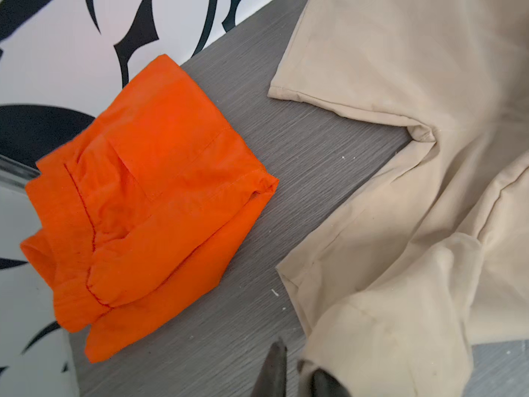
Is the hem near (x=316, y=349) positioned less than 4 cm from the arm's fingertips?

Yes

